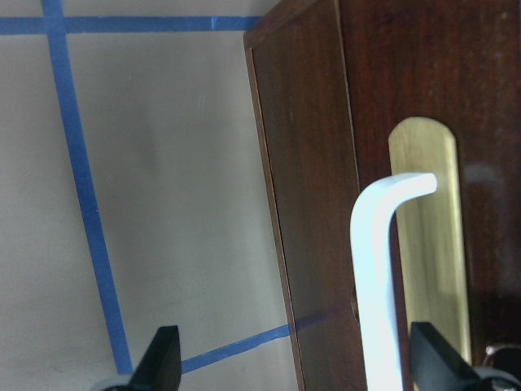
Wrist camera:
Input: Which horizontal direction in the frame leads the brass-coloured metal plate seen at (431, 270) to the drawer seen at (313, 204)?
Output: left
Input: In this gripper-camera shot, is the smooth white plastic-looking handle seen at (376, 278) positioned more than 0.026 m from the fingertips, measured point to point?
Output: yes
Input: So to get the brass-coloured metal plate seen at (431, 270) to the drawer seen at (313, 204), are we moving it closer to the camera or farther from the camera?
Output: farther
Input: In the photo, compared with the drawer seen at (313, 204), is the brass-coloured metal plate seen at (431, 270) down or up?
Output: down
